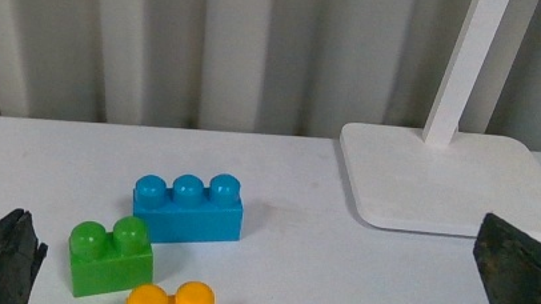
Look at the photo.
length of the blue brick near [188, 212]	9.5 centimetres
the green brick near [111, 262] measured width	6.3 centimetres
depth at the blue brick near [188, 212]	46.8 centimetres
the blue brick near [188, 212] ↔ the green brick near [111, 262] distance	8.5 centimetres
